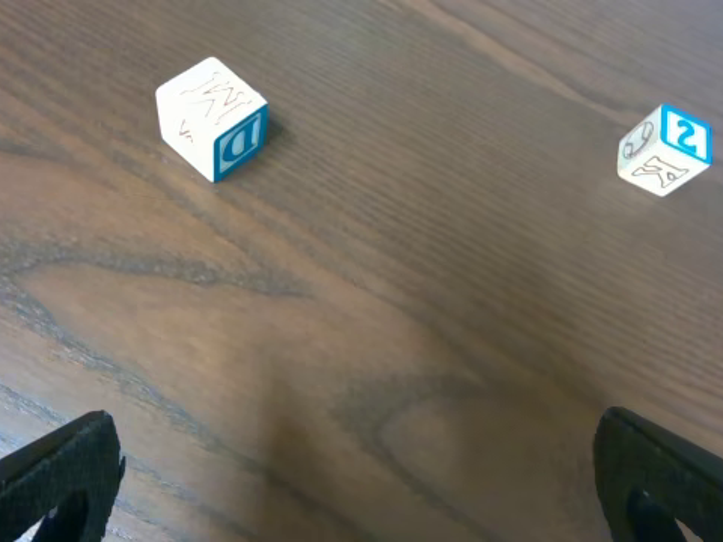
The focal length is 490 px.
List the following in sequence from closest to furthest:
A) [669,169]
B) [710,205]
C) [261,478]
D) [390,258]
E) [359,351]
[261,478]
[359,351]
[390,258]
[669,169]
[710,205]

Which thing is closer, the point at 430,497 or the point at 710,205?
the point at 430,497

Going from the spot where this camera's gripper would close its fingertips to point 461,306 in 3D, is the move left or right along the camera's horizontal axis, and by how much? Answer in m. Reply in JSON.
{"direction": "right", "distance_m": 0.045}

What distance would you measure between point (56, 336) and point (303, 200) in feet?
0.34

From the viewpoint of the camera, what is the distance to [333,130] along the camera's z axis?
0.748 ft

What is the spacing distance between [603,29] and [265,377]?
1.023ft

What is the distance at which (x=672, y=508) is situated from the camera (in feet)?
0.23

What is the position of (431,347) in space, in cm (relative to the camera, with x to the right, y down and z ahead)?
(2.8, 3.0, 19.7)

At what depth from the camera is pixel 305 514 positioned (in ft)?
0.53

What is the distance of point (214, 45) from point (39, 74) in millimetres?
76

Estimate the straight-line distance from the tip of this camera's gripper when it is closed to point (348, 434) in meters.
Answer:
0.08

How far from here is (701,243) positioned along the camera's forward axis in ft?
0.86

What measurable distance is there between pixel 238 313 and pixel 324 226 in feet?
0.17

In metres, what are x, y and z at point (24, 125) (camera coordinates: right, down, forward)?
(-0.133, -0.058, 0.188)

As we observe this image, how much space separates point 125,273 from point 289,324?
2.47 inches

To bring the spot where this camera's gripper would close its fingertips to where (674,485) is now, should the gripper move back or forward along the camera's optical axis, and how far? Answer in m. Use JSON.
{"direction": "back", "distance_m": 0.023}

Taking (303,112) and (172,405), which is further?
(303,112)

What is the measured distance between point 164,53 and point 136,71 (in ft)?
0.06

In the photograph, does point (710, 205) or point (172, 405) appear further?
point (710, 205)

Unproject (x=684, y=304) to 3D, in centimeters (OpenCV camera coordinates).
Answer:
(15.8, 1.7, 24.2)

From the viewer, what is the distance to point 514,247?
228 millimetres

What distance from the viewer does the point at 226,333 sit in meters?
0.18

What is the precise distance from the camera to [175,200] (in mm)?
193

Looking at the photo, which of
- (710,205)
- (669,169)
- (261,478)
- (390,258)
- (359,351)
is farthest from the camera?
(710,205)

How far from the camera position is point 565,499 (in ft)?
0.61

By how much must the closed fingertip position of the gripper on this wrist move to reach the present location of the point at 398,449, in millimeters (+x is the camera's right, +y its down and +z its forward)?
(16, 30, 82)

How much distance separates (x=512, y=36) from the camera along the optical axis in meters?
0.29
